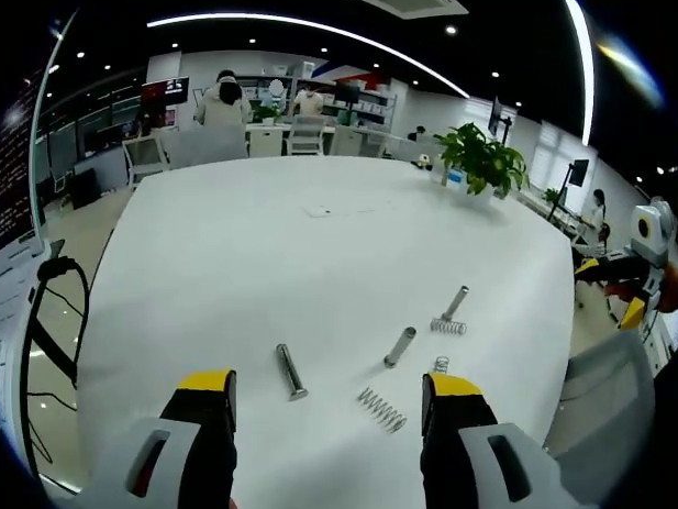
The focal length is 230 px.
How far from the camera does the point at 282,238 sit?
0.401 m

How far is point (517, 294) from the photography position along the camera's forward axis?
376 millimetres

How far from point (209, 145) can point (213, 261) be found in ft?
3.023

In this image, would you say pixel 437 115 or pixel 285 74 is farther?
pixel 437 115

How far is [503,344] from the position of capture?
26.3cm

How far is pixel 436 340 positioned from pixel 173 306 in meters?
0.340

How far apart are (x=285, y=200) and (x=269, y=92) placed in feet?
16.800

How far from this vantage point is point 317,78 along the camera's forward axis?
4.698m

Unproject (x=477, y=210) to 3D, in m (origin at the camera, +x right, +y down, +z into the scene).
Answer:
(0.556, -0.184, 0.805)

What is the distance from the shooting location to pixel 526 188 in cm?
374.5

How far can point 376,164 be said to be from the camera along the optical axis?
111.0 centimetres

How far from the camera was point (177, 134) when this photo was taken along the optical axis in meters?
0.769

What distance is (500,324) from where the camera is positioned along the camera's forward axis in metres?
0.296

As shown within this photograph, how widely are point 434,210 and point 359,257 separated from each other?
1.361ft

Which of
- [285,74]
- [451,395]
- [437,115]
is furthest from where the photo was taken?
[437,115]

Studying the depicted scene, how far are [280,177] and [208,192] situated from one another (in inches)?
9.43

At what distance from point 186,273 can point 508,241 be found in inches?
33.22

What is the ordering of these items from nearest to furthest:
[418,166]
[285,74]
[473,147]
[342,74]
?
[473,147] → [418,166] → [285,74] → [342,74]

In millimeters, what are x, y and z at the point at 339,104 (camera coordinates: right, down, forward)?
(18, -3680, 4857)

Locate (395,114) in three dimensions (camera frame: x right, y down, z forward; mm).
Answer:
(1757, -4389, 6184)

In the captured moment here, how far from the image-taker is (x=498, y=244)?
565 mm

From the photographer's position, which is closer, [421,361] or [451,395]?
[451,395]

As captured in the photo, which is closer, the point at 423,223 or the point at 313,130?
the point at 423,223
